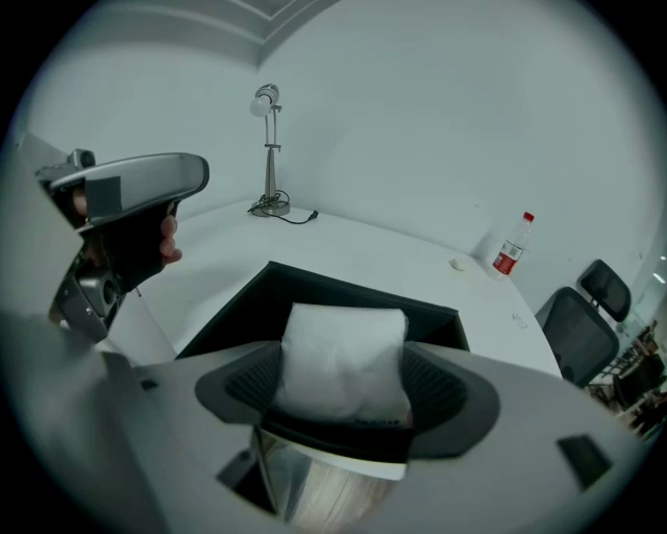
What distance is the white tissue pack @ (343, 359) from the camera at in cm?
7.9 cm
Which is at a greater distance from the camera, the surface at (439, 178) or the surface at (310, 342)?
The surface at (439, 178)
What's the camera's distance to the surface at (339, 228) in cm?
50.7 cm
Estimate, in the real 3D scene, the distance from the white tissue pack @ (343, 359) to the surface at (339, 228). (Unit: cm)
46.0 cm
